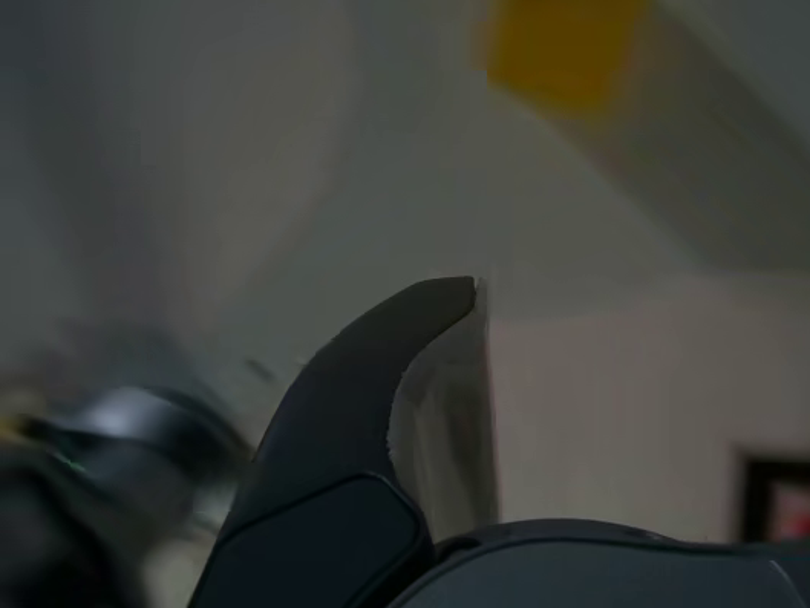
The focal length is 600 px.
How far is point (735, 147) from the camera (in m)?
0.212
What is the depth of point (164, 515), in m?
0.320
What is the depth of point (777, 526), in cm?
26.5
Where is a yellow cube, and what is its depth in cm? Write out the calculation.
Pixel: (561, 35)
Endpoints: (486, 44), (633, 44)
Apparent size = 633 − 486 = 147 px
True size ≈ 5.3 cm
Depth = focal length × true size / apparent size = 600 × 5.3 / 147 = 21.6 cm
